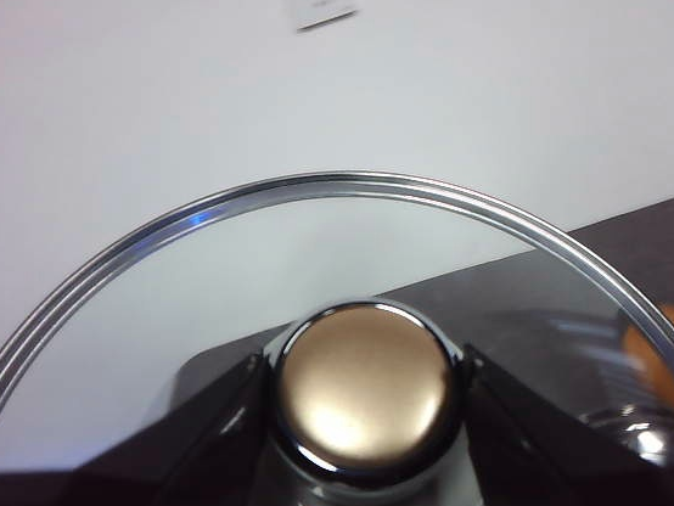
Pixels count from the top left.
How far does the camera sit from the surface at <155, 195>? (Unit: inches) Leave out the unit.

31.9

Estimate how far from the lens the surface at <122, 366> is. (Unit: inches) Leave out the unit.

33.4

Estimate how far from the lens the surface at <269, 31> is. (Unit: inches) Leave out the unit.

30.9

